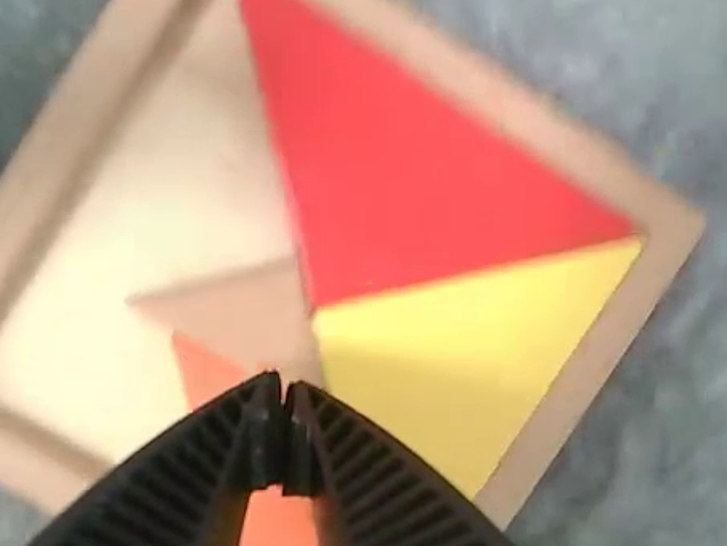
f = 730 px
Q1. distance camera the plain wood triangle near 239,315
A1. Approximately 145 mm.

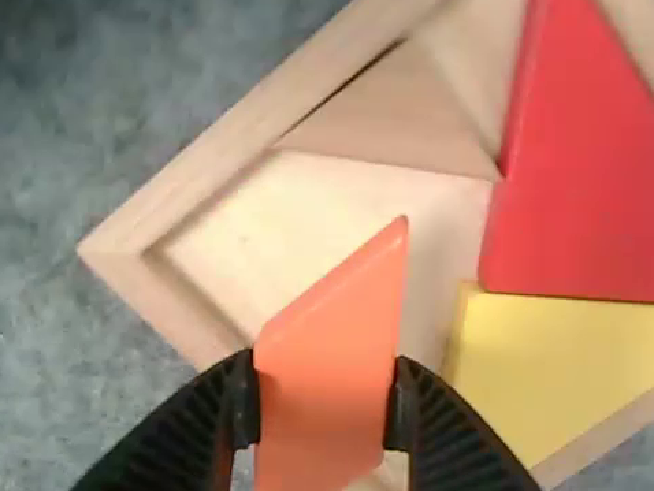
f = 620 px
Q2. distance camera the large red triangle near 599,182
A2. Approximately 132 mm.

